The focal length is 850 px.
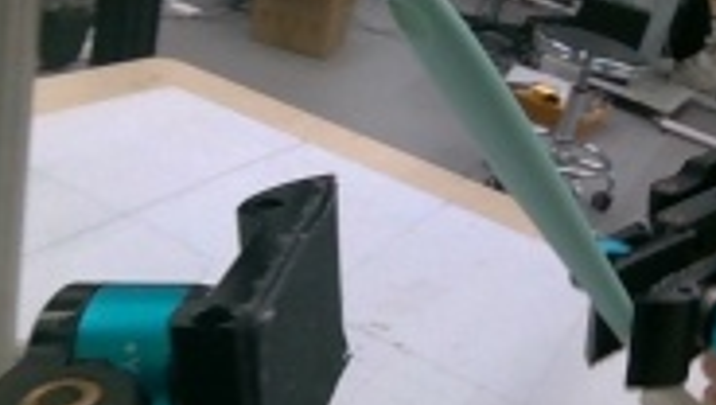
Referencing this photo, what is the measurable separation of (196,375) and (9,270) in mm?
223

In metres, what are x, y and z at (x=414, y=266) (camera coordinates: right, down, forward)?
(0.036, 0.040, 0.522)

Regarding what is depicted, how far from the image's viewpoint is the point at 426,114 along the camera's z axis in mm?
2768

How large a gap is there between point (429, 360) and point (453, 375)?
15 mm

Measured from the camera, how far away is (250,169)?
1.958 feet

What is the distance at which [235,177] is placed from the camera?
579 mm

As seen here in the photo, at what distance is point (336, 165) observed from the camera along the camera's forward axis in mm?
634

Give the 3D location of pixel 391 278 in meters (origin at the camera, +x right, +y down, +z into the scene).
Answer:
(0.021, 0.045, 0.503)

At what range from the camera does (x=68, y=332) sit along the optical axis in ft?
0.280

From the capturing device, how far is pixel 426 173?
0.689m

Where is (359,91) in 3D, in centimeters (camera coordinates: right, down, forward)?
(1.6, -36.8, 283.0)

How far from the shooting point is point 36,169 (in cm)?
53.4

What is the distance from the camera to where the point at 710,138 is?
3.276 metres

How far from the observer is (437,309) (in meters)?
0.480

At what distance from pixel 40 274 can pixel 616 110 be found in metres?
3.199

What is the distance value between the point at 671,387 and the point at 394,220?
39.2cm
